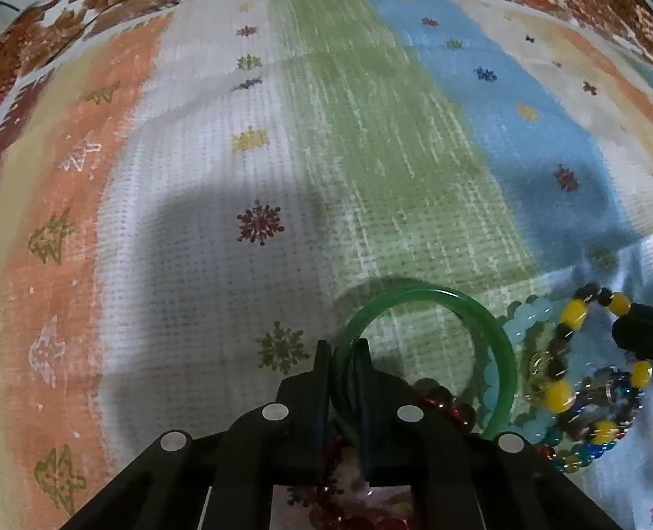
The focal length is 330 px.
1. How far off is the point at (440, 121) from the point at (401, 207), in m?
Roughly 0.078 metres.
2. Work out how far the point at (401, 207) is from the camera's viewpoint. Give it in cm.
About 15.8 centimetres from the camera.
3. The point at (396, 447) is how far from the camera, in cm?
That's 6.8 centimetres.
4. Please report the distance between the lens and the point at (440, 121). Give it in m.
It's about 0.186 metres away.
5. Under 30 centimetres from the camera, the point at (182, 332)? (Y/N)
Y
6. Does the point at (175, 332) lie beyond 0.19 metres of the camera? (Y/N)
N
